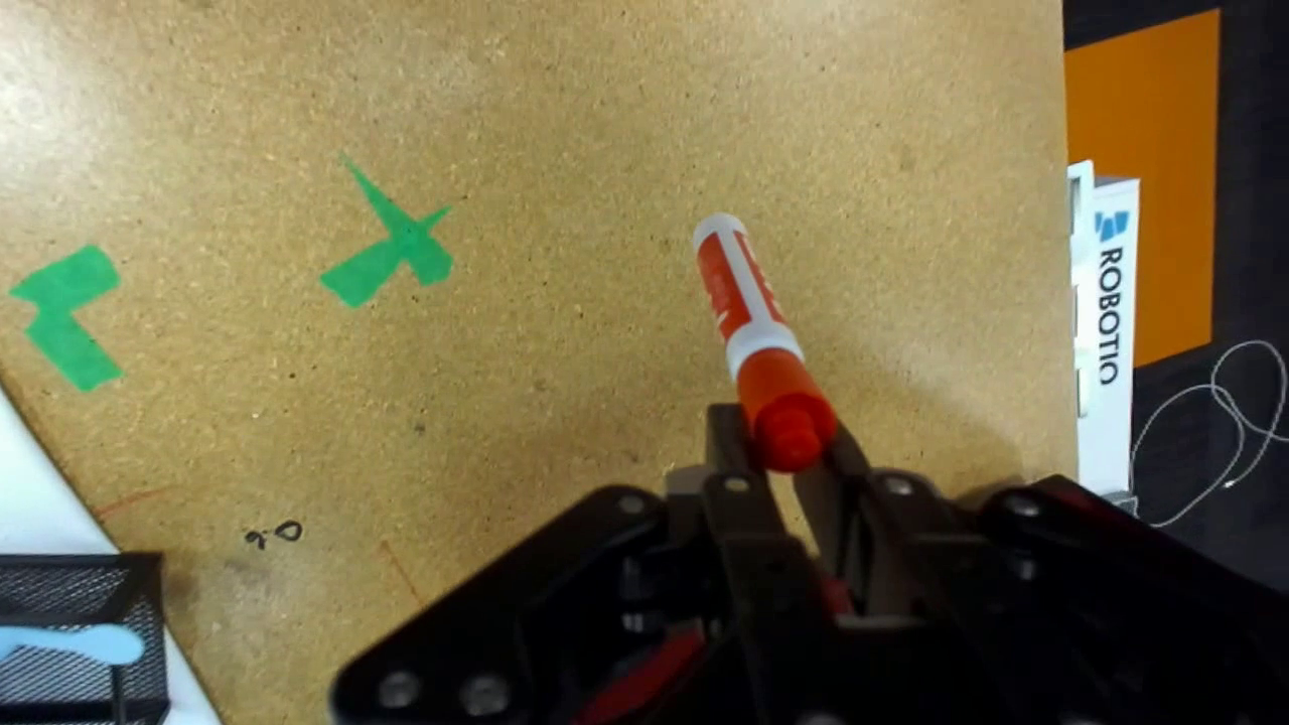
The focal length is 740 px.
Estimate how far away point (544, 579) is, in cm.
10.0
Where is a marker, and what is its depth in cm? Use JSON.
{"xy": [790, 414], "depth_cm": 14.8}
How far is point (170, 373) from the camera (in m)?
0.386
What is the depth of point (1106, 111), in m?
1.265
